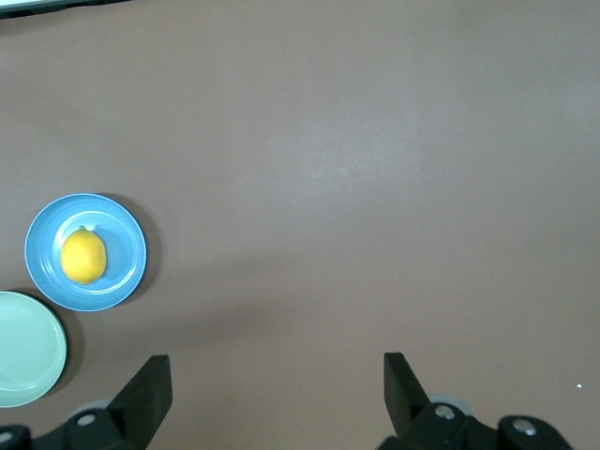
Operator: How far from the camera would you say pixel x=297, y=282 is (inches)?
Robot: Maybe 24.9 in.
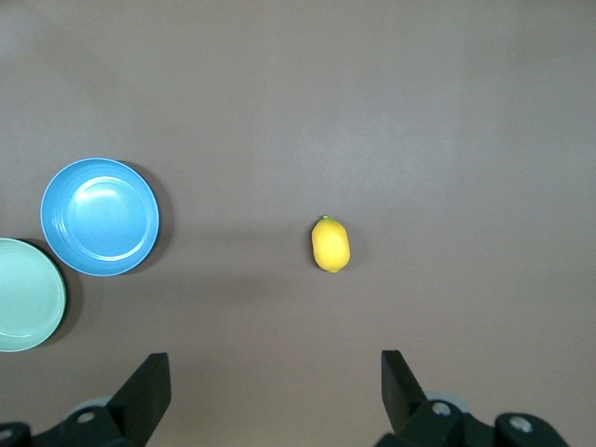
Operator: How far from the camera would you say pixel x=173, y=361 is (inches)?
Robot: Maybe 25.3 in.
